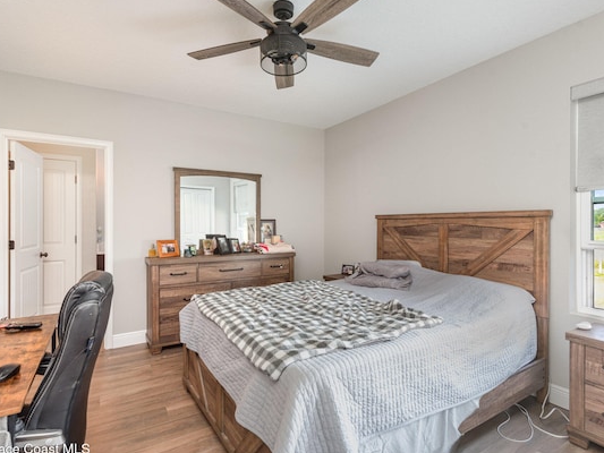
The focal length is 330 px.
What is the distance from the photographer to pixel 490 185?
280cm

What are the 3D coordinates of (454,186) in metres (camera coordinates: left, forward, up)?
(-1.41, 3.07, 0.37)

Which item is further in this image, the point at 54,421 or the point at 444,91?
the point at 444,91

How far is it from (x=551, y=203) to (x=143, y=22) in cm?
314

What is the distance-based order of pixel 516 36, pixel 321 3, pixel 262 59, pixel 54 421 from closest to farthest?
pixel 54 421 → pixel 321 3 → pixel 262 59 → pixel 516 36

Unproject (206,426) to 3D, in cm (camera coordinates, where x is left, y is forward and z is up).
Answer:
(61, 210, -129)

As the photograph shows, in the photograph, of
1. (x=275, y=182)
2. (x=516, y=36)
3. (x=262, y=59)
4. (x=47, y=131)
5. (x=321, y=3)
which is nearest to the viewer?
(x=321, y=3)

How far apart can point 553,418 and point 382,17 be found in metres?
2.90

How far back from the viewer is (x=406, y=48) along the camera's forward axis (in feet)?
8.46

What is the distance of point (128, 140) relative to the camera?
3.49 m

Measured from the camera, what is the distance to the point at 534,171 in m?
2.51

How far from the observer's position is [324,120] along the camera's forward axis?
4405 mm

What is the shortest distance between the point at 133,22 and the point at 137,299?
2633mm

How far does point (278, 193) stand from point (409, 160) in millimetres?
1771

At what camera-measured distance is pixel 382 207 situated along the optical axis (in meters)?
3.82

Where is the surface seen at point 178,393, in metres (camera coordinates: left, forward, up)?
(0.95, 2.51, -1.29)

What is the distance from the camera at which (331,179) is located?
4690 mm

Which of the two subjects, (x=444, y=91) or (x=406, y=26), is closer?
(x=406, y=26)

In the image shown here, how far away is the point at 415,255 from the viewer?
3.30m

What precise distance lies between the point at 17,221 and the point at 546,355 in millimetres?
4729

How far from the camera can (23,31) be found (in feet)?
7.66

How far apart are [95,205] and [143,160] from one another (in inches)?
70.7

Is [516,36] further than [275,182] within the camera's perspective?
No
